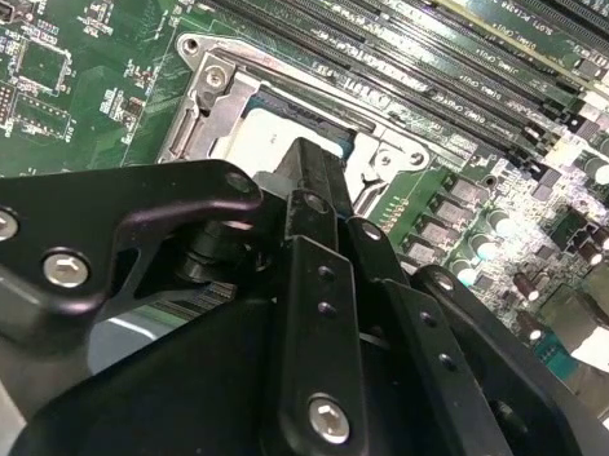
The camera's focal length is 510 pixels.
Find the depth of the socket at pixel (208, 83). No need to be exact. 18 cm, roughly.
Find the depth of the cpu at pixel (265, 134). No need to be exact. 19 cm, roughly.
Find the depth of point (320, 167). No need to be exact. 15 cm, roughly.
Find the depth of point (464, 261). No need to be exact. 23 cm, roughly.
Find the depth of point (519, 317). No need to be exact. 24 cm, roughly.
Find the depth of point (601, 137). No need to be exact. 20 cm, roughly.
